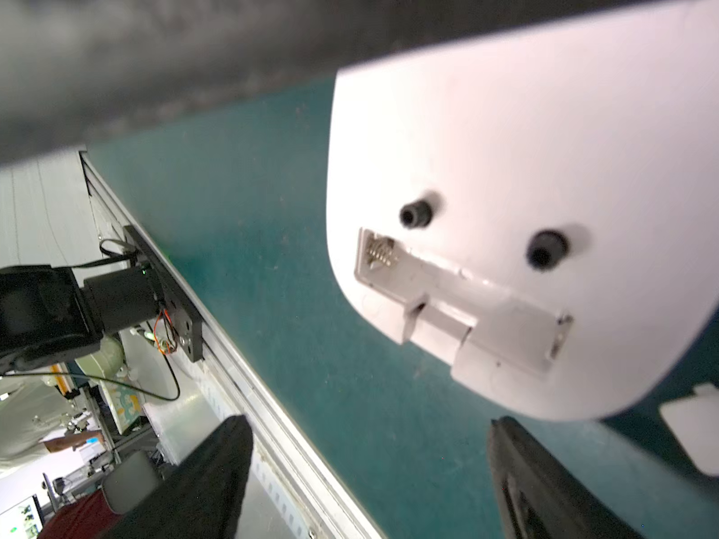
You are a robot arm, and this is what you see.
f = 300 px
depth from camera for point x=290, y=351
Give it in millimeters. 217 mm.
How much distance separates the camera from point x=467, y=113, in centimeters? Point x=467, y=113 sits about 6.8 cm away.
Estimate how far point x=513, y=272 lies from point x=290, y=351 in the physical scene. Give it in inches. I'd say 6.8 in.
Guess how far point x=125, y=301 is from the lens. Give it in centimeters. Looks like 32.6 cm.
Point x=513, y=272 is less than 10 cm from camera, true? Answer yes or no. yes
